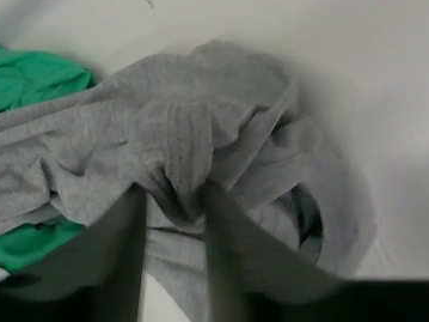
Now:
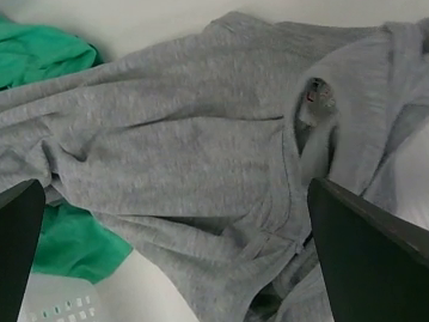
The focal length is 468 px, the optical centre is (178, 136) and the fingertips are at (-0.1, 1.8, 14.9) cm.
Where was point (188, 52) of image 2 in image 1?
[176, 71]
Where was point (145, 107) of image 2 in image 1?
[138, 122]
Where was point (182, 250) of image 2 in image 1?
[177, 260]
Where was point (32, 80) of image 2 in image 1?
[30, 102]
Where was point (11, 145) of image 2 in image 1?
[10, 163]
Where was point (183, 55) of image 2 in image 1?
[171, 75]
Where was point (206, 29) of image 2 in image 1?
[191, 52]
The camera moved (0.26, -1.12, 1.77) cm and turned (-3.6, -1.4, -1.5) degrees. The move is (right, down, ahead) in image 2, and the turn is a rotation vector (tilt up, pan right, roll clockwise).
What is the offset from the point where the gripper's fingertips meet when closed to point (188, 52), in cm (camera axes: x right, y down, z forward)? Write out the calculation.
Match in image 1: (176, 71)
Lens distortion: small
Corrected for the turn = (176, 71) rotated by (3.6, 1.4, 1.5) degrees = (190, 41)
Disparity in y = 41 − 52 = -11 px
Pixels from centre = 41 − 136 = -95 px
Depth = (focal length × move down − pixels from centre × move ahead) / disparity = (468 × (-1.12) − (-95) × 1.77) / (-11) = (-524.16 − (-168.15)) / (-11) = -356.01 / (-11) = 32.4 cm
Right of the camera = (x − centre x) × depth / focal length = (188 − 178) × 32.4 / 468 = 0.7 cm
Down from the camera = (y − centre y) × depth / focal length = (52 − 136) × 32.4 / 468 = -5.8 cm
From the fingertips = (right, down, depth) − fingertips = (0.7, -5.8, 32.4) − (-0.1, 1.8, 14.9) = (0.8, -7.6, 17.5) cm
Between the fingers? no
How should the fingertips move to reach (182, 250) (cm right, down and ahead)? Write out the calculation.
Match in image 1: (177, 260)
Lens distortion: small
Corrected for the turn = (177, 260) rotated by (3.6, 1.4, 1.5) degrees = (186, 229)
Disparity in y = 229 − 250 = -21 px
Pixels from centre = 229 − 136 = 93 px
Depth = (focal length × move down − pixels from centre × move ahead) / disparity = (468 × (-1.12) − 93 × 1.77) / (-21) = (-524.16 − 164.61) / (-21) = -688.77 / (-21) = 32.8 cm
Right of the camera = (x − centre x) × depth / focal length = (182 − 178) × 32.8 / 468 = 0.3 cm
Down from the camera = (y − centre y) × depth / focal length = (250 − 136) × 32.8 / 468 = 8.0 cm
From the fingertips = (right, down, depth) − fingertips = (0.3, 8.0, 32.8) − (-0.1, 1.8, 14.9) = (0.4, 6.2, 17.9) cm
Between the fingers? no
